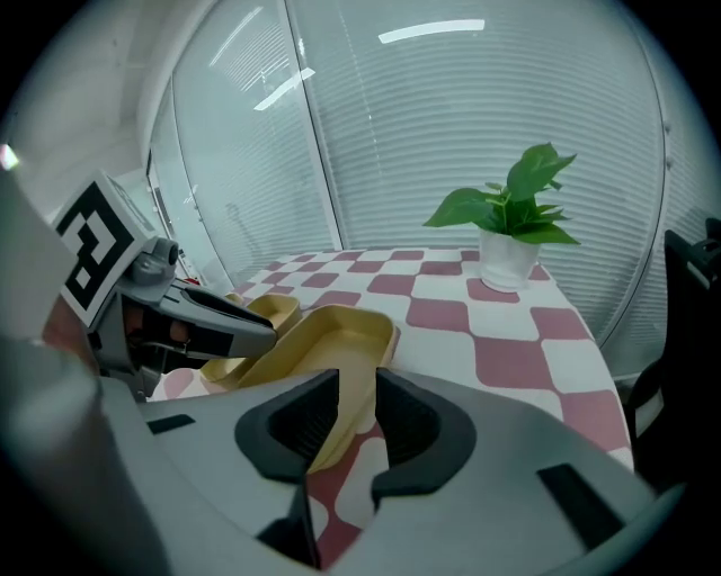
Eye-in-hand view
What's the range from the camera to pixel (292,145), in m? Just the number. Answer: 0.446
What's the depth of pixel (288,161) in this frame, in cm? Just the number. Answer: 48.2
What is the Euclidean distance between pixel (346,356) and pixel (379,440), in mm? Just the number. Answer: 90
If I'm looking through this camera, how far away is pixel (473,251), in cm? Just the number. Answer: 35.9
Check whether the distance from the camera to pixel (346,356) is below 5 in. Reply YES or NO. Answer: NO
